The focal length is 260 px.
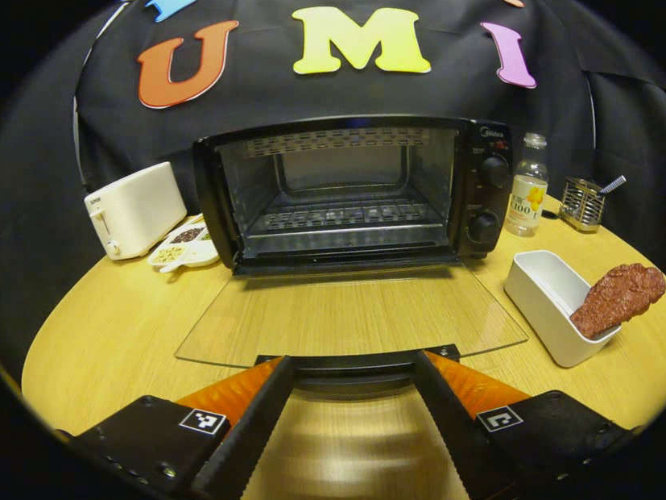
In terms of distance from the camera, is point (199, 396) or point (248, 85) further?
point (248, 85)

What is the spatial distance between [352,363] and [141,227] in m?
0.434

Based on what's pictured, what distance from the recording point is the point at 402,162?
0.420m

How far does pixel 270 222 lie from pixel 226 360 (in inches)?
8.03

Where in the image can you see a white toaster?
(134,208)

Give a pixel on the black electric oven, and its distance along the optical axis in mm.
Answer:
(350, 189), 439 mm

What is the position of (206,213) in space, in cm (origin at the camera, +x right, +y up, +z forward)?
(-13.7, 4.4, 25.1)

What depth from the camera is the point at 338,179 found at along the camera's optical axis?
0.447 metres

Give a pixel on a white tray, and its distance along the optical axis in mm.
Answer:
(552, 302), 152 mm

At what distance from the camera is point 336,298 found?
26.2cm

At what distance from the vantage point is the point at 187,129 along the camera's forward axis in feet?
1.574

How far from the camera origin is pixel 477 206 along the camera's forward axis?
0.229 metres

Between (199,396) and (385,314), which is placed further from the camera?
(385,314)

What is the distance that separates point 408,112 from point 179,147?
21.75 inches

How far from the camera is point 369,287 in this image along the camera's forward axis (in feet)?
0.898

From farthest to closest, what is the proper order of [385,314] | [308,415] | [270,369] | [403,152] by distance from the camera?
1. [403,152]
2. [385,314]
3. [308,415]
4. [270,369]

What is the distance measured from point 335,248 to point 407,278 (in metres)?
0.090

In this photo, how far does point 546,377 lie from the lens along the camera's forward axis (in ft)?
0.430

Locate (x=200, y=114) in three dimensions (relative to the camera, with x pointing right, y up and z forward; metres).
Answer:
(-0.322, 0.359, 0.468)

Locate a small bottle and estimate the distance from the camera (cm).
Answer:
(525, 197), 28.9 cm

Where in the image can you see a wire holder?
(582,203)

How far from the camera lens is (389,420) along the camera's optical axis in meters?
0.138
